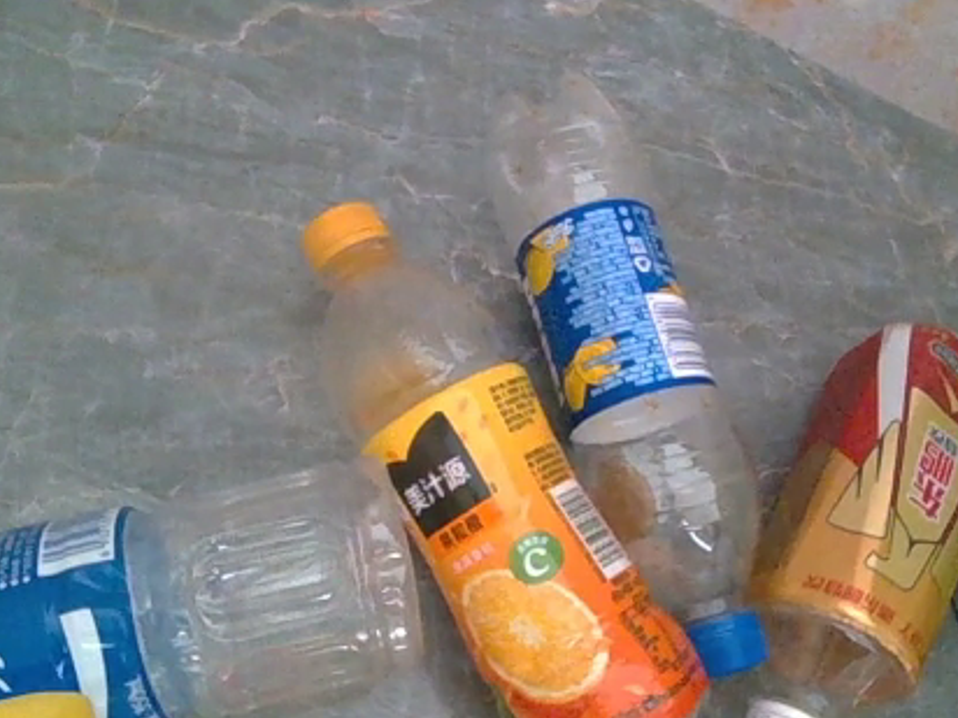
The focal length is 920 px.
Prompt: Because of the blue-capped bottle at x=663, y=465, which side of the frame is the safe lane, left or right?
Response: left

Prompt: Scanning the photo from top to bottom, do you reach the blue-capped bottle at x=663, y=465 after the orange-juice bottle at x=589, y=670?
Response: no

